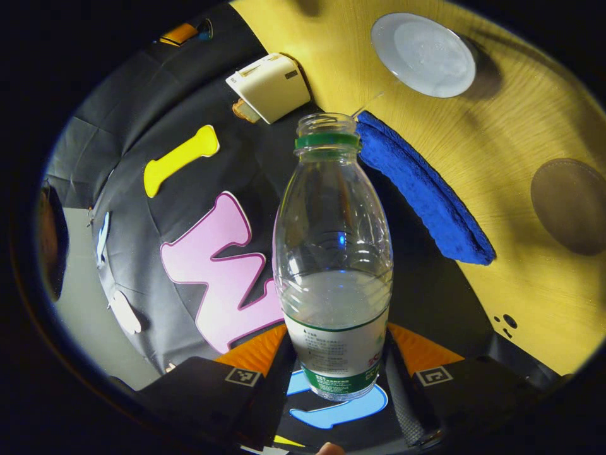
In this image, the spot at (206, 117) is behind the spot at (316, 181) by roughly 0.48 m.
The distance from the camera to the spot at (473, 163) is 0.16 m.
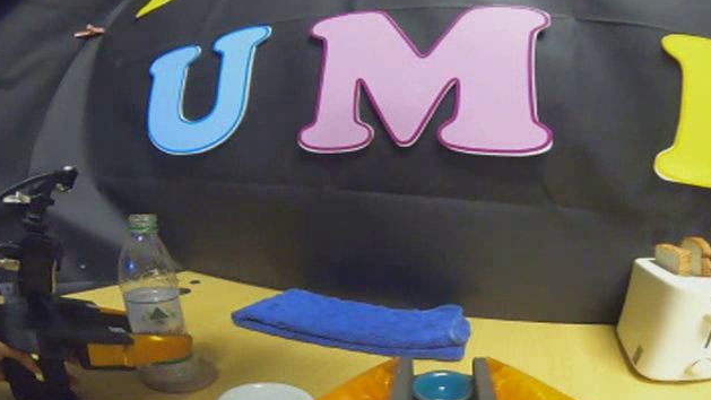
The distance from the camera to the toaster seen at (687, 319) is 0.19 m.
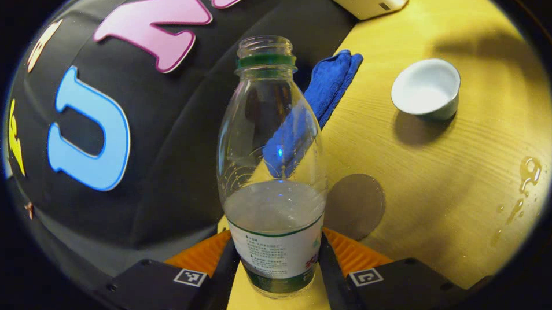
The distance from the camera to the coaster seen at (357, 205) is 0.20 m.
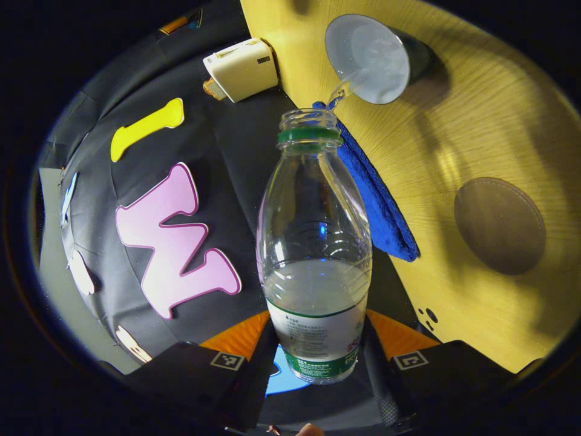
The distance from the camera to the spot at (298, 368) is 0.10 m.
